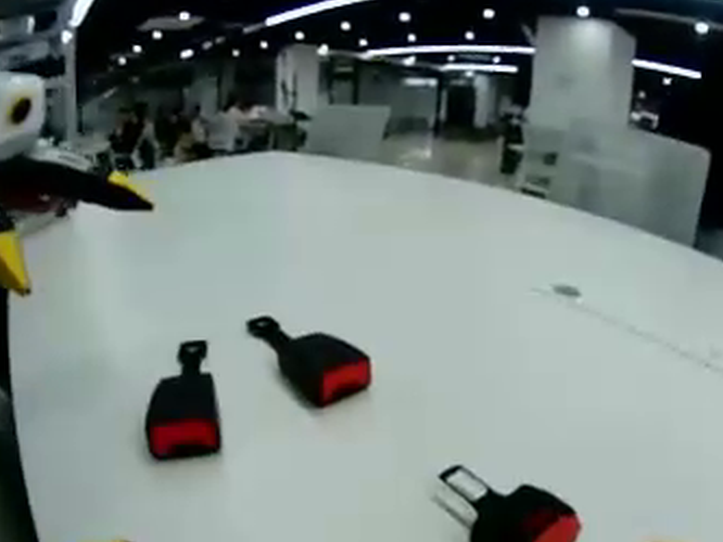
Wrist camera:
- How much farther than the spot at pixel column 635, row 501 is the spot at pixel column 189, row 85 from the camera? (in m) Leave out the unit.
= 5.40
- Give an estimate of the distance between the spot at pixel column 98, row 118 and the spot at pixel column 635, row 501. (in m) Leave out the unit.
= 6.13
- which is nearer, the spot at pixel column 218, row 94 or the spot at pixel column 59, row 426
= spot at pixel column 59, row 426
